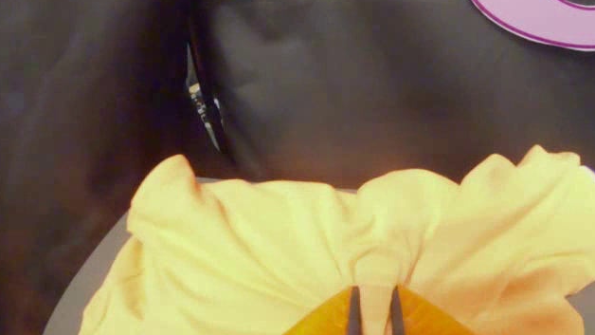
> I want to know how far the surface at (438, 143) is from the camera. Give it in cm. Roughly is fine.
37 cm.
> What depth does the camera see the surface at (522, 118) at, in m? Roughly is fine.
0.29 m.
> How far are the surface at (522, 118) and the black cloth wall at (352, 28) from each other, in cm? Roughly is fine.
24 cm.
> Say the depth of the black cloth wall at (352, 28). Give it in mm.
322 mm.
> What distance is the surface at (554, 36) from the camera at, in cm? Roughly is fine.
20 cm.
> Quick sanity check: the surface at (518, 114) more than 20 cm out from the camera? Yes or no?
Yes.
